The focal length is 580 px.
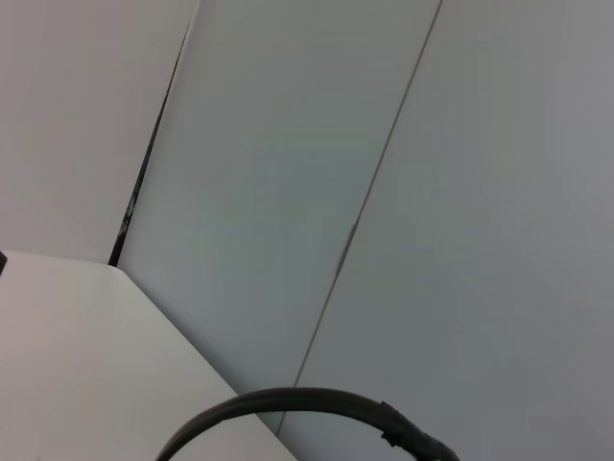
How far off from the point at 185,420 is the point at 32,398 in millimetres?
123

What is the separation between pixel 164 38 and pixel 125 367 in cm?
41.8

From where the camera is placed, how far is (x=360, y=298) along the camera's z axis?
1.602 ft

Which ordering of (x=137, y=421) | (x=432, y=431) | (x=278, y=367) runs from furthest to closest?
(x=278, y=367), (x=137, y=421), (x=432, y=431)

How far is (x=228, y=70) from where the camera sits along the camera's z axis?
0.68m

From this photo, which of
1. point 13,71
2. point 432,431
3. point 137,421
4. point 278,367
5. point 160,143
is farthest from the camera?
point 160,143

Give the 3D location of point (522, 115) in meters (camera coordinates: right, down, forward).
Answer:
(0.144, -0.080, 0.403)

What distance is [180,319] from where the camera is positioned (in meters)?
0.69

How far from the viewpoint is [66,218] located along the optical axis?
75.7 centimetres

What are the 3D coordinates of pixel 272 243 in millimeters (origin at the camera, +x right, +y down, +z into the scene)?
(-41, 12, 581)

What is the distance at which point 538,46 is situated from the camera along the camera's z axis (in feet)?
1.32

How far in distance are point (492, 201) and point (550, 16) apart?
13.0 cm

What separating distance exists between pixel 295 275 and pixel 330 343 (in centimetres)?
7.8

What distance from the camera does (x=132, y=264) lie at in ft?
2.59

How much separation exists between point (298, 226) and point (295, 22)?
0.21 m

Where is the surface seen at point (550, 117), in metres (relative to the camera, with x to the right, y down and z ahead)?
(0.157, -0.076, 0.388)

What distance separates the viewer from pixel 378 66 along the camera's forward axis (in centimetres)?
50.8

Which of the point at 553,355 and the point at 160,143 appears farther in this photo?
the point at 160,143

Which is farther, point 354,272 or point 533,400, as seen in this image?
point 354,272

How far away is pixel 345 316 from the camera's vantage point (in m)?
0.50

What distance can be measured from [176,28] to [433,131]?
1.421ft

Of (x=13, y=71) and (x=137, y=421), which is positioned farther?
(x=13, y=71)

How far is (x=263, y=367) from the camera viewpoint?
0.57m
